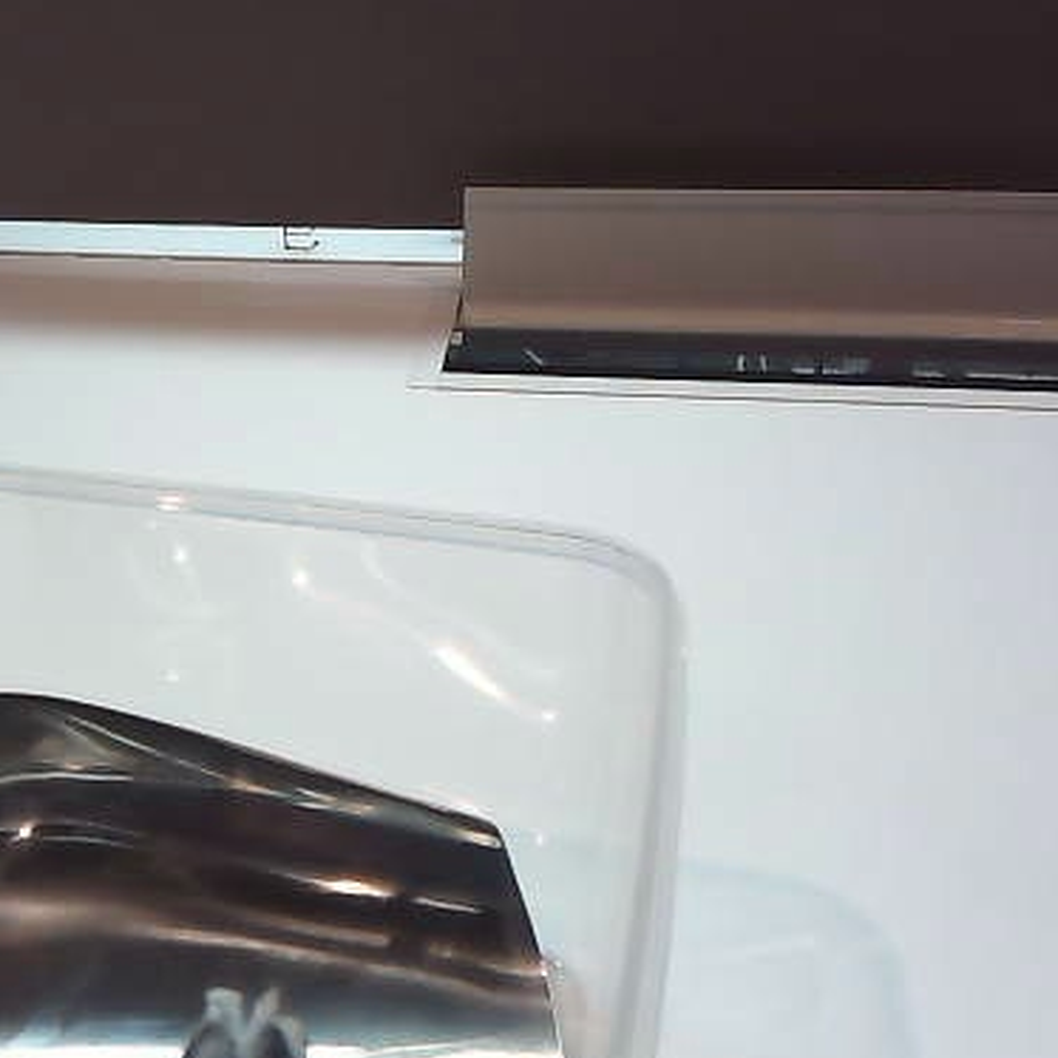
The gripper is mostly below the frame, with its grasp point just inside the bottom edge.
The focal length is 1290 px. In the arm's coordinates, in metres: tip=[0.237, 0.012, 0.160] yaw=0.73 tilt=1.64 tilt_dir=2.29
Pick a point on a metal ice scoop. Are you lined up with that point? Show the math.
Metal ice scoop: pixel (114, 911)
Going straight down, the gripper lands: below the picture
Error right in the picture ≈ -0.049 m
Error up in the picture ≈ 0.124 m
Picture right, in the arm's axes = (cos(yaw), sin(yaw)) = (cos(0.73), sin(0.73)) = (0.745, 0.667)
Picture up, in the arm's axes = (-sin(yaw), cos(yaw)) = (-0.667, 0.745)
Move = error right × picture right + error up × picture up = -0.049 × (0.745, 0.667) + 0.124 × (-0.667, 0.745) = (-0.119, 0.060) m
New position = tip + move = (0.237, 0.012) + (-0.119, 0.060) = (0.118, 0.072) m
Length of the move = √((-0.119)² + 0.060²) = 0.133 m
Lined up (within 0.02 m)? 0.133 ≥ 0.02, so no
